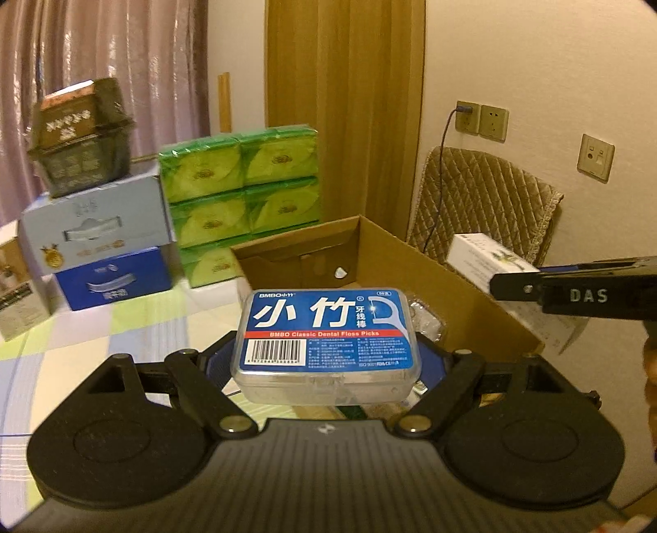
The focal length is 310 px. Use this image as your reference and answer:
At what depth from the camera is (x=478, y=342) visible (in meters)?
0.328

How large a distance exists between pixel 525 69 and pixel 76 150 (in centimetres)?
94.8

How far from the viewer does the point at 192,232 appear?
0.481 m

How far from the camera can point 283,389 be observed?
0.405 ft

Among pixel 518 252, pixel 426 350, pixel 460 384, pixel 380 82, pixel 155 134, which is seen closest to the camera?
pixel 460 384

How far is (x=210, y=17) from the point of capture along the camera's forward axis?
97.1 centimetres

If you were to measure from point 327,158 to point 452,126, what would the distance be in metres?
0.389

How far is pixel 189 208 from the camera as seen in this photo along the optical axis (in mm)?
460

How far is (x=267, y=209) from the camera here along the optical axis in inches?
20.42

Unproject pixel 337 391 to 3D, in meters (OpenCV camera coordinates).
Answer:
(0.005, 0.057, 0.125)

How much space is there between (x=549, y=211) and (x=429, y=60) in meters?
0.588

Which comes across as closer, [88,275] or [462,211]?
[88,275]

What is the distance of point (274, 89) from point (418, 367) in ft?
2.277

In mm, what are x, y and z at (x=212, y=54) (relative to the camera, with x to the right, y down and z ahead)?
(-482, -884, 1020)

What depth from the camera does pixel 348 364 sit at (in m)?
0.120

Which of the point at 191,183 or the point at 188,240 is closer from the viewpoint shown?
the point at 191,183

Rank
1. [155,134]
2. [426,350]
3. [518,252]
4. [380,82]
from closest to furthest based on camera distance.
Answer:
[426,350], [518,252], [380,82], [155,134]

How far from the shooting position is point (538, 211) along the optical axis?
0.572 metres

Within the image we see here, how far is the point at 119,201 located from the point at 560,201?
35.95 inches

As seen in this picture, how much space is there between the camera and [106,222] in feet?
1.348

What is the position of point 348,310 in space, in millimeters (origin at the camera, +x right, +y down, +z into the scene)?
(10, 23, 142)

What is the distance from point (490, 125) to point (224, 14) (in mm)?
972

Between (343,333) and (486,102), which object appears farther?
(486,102)
